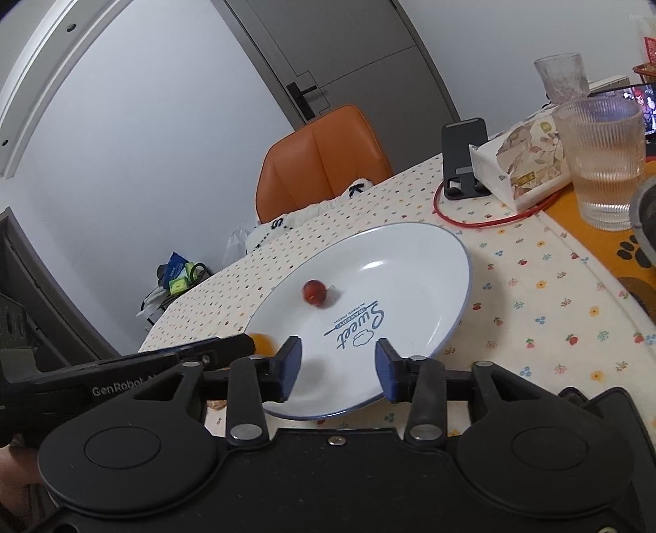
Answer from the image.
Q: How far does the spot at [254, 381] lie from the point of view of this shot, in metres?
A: It's about 0.080 metres away.
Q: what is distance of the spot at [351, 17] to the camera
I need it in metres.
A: 1.244 metres, roughly.
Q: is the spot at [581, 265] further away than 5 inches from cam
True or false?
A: True.
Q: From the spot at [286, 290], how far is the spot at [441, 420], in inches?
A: Somewhere around 10.5 inches.
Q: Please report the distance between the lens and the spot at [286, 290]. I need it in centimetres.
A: Looks like 31.6 centimetres.
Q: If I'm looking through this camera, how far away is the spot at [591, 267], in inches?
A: Around 6.5 inches.
